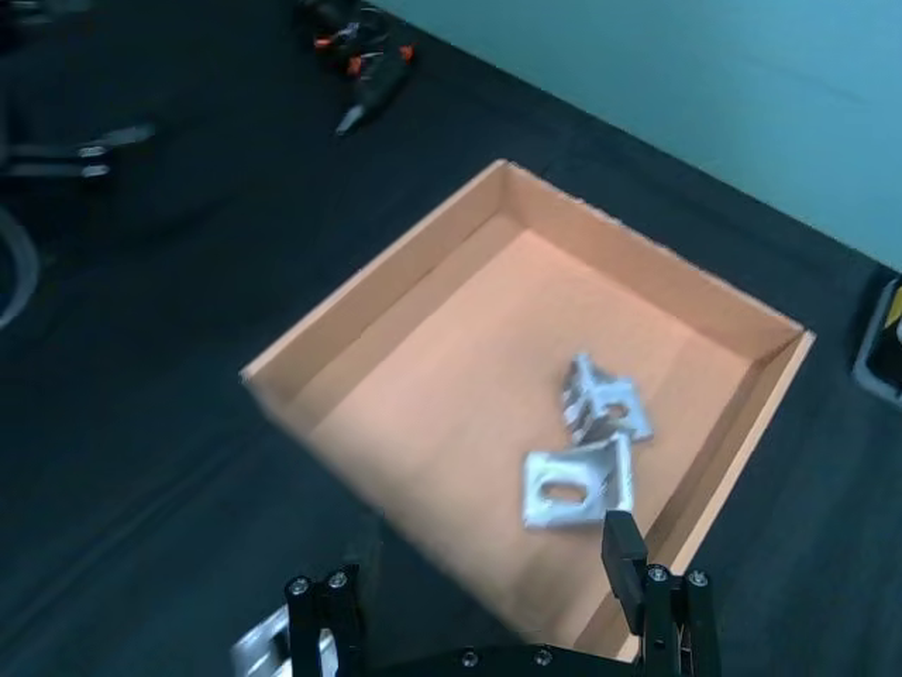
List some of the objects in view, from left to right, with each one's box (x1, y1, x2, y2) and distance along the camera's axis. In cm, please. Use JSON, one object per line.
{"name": "brown cardboard box", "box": [244, 161, 813, 656], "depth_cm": 30.0}
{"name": "silver metal bracket", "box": [523, 432, 633, 529], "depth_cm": 27.0}
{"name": "silver metal bracket", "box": [562, 353, 653, 444], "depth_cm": 27.2}

